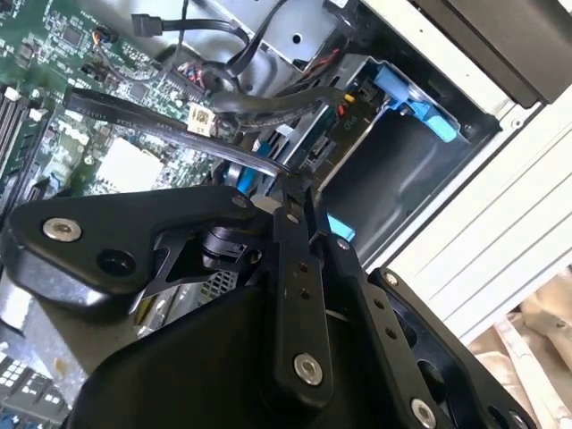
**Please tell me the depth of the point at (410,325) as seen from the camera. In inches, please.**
4.0 inches

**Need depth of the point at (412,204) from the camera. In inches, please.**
7.6 inches

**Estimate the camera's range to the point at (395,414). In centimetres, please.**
6.3 centimetres

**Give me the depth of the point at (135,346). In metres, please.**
0.062 metres

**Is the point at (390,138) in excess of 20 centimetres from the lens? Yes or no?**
Yes

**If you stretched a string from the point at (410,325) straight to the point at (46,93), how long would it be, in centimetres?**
32.1 centimetres

